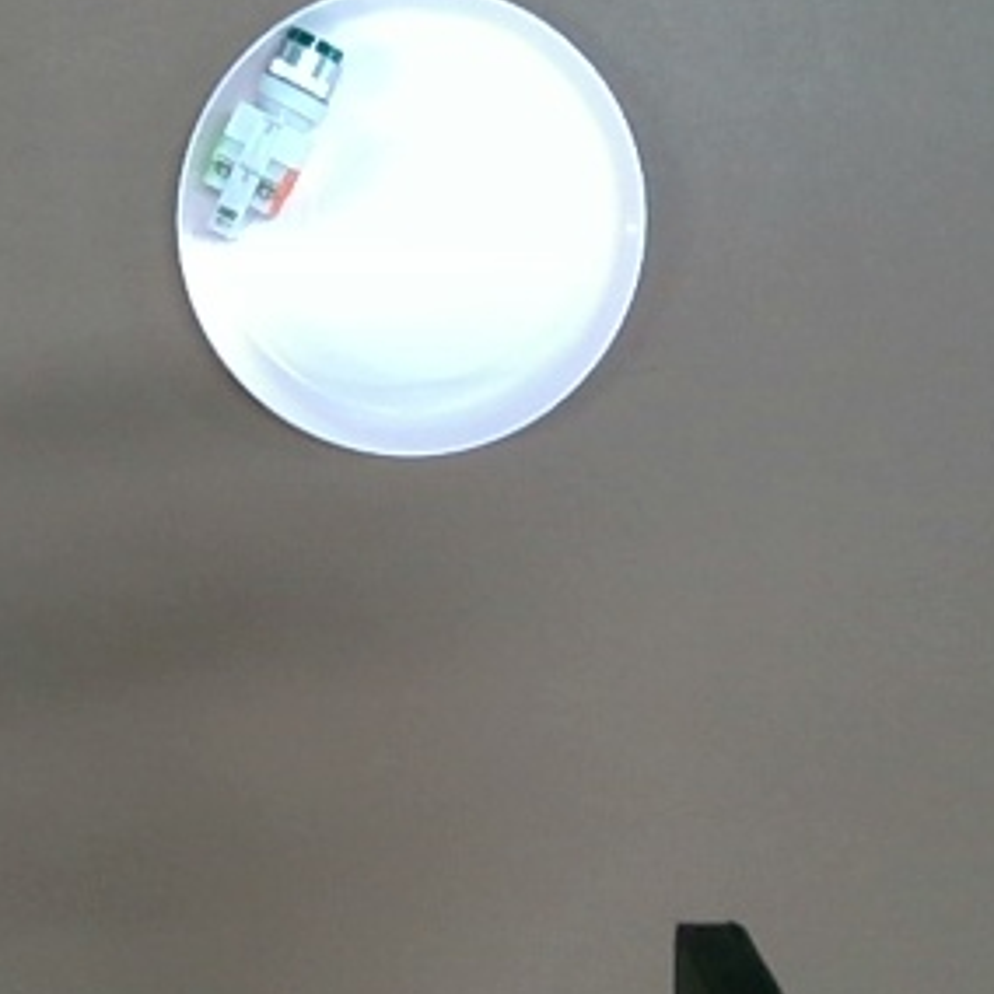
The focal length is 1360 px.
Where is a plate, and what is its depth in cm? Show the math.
Pixel: (439, 281)
Endpoints: (176, 218), (645, 218)
Apparent span = 645 - 176 = 469 px
True span: about 18.6 cm
Depth = focal length * true span / apparent span = 1360 * 18.6 / 469 = 53.9 cm
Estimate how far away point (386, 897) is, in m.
0.61
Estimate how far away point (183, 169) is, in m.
0.53
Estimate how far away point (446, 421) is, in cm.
56.0
